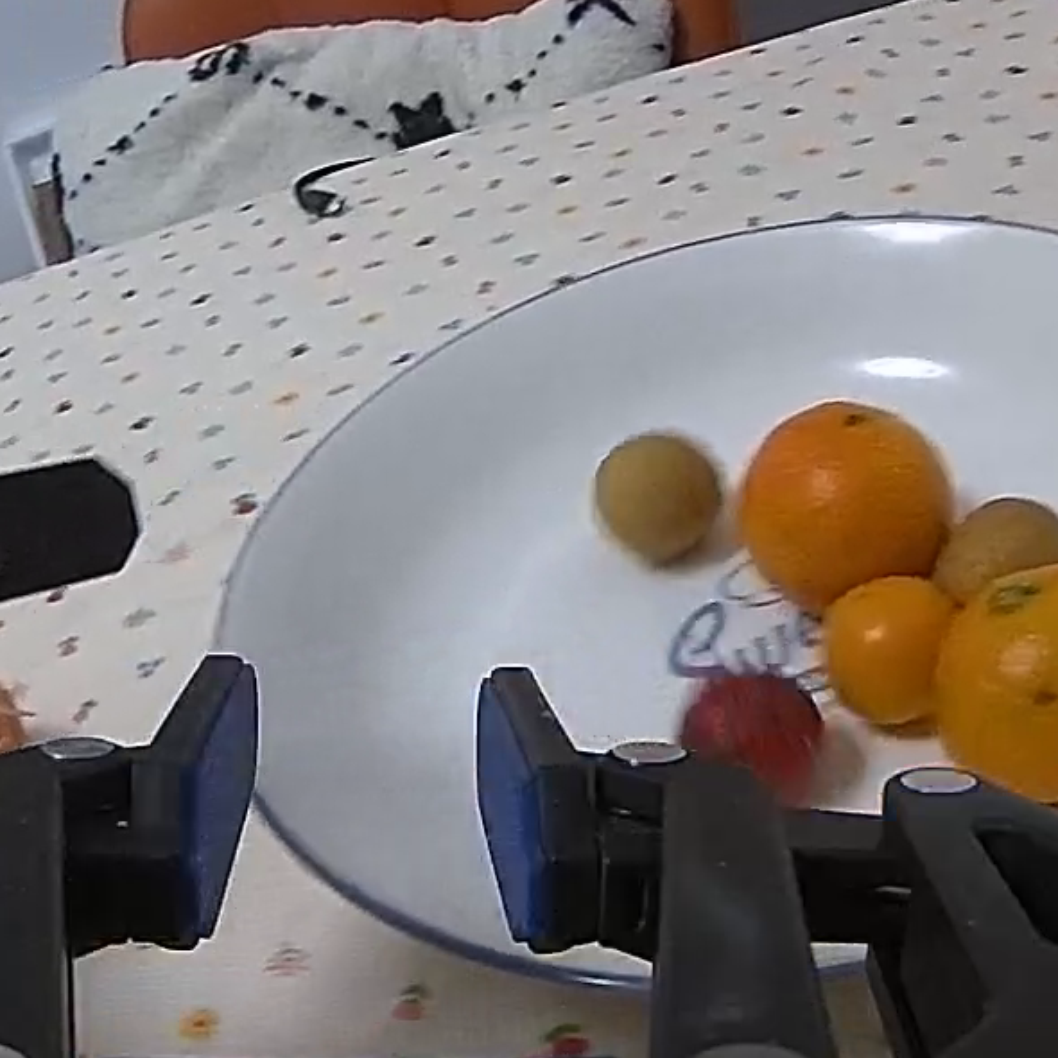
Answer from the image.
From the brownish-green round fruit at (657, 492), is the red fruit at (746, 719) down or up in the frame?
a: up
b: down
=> b: down
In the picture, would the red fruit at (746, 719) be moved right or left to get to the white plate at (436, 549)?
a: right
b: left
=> b: left
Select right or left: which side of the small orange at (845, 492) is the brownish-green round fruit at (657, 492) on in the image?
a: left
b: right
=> a: left
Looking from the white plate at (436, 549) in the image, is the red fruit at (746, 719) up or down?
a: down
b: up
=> a: down
